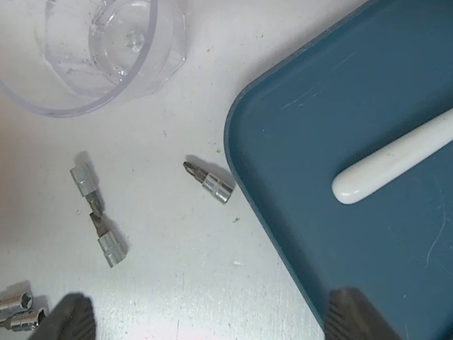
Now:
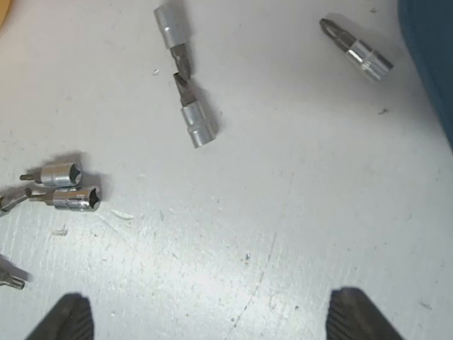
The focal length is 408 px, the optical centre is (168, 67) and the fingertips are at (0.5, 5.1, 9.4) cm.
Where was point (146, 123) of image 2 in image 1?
[75, 252]
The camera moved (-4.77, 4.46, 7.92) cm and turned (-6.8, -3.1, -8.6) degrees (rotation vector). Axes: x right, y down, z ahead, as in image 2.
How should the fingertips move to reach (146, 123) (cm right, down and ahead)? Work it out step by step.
In image 1: (75, 252)
Lens distortion: small
Corrected for the turn = (75, 252) rotated by (6.8, 3.1, 8.6) degrees = (80, 181)
Parallax in x = 80 - 146 = -66 px
Pixels from centre = 80 - 168 = -88 px
Depth = (focal length * move right - pixels from centre * move ahead) / parallax = (408 * (-4.77) - (-88) * 7.92) / (-66) = (-1946.16 - (-696.96)) / (-66) = -1249.2 / (-66) = 18.9 cm
Right of the camera ~ -1.0 cm
Down from the camera ~ 2.4 cm
Offset = (right, down, depth) - fingertips = (-1.0, 2.4, 18.9) - (0.5, 5.1, 9.4) = (-1.5, -2.7, 9.5) cm
Is that point where the fingertips would close? no
